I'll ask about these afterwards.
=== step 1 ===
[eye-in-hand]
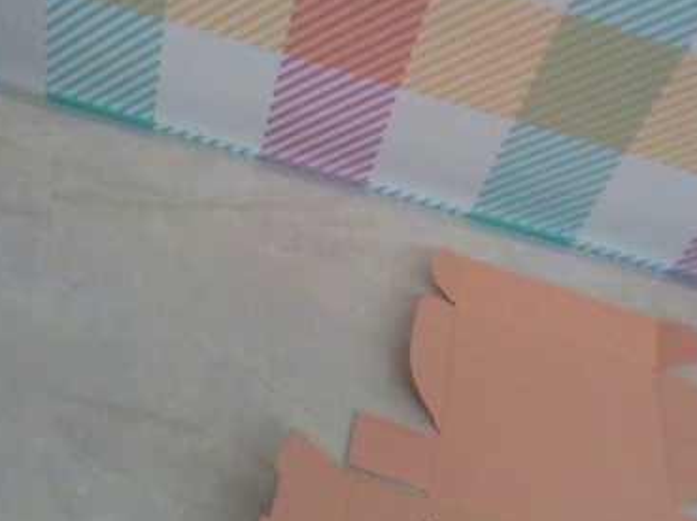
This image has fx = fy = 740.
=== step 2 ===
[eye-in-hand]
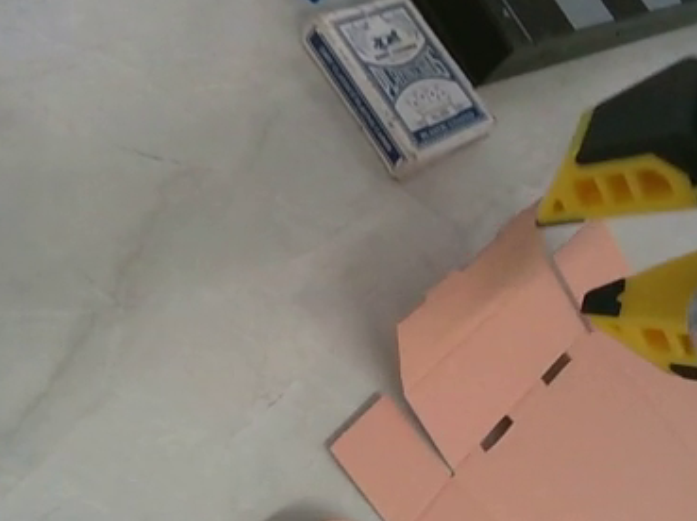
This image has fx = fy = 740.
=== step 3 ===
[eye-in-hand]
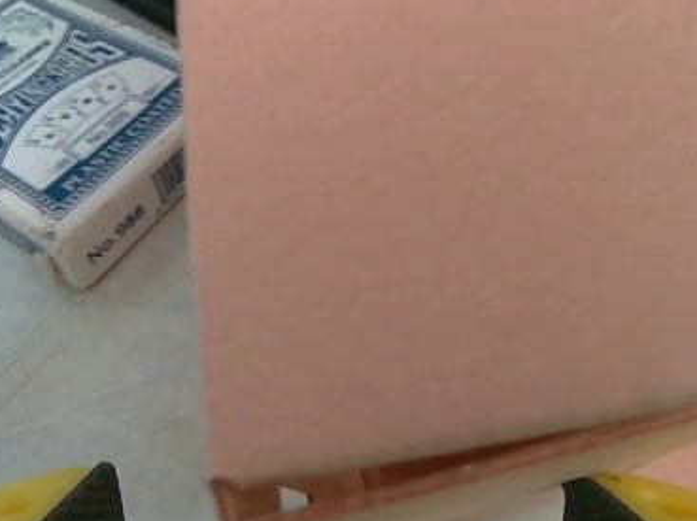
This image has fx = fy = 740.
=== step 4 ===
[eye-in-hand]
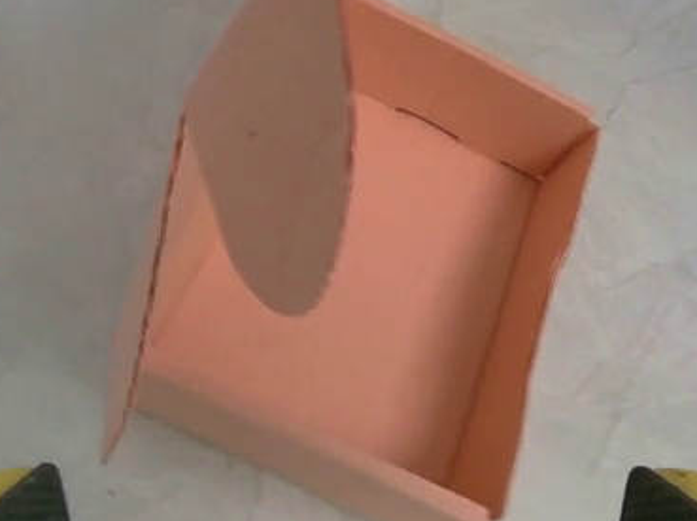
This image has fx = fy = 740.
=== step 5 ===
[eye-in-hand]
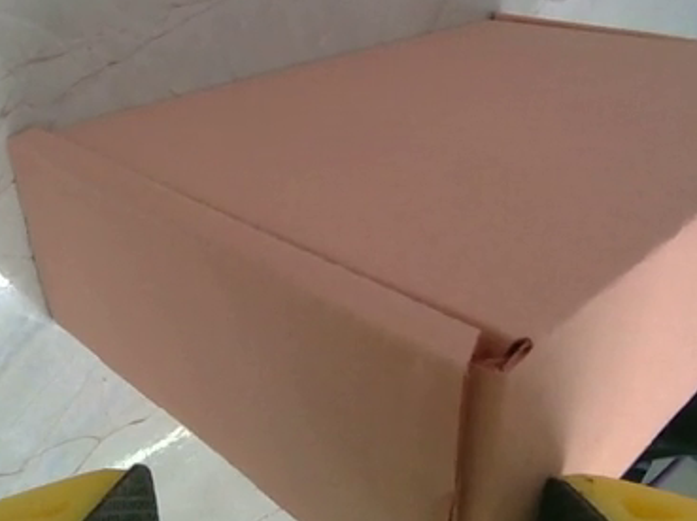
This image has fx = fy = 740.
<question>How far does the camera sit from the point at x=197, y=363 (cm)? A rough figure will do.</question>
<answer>About 11 cm.</answer>
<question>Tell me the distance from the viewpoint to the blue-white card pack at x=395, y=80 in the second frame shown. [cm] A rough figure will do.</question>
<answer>About 37 cm.</answer>
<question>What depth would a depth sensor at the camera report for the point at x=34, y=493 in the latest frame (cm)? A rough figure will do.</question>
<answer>About 8 cm.</answer>
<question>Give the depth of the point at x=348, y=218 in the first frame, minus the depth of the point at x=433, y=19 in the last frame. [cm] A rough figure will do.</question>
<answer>33 cm.</answer>
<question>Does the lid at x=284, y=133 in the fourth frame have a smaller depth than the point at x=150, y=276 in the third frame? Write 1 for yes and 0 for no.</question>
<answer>1</answer>
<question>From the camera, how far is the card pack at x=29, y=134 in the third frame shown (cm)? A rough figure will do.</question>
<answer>About 18 cm.</answer>
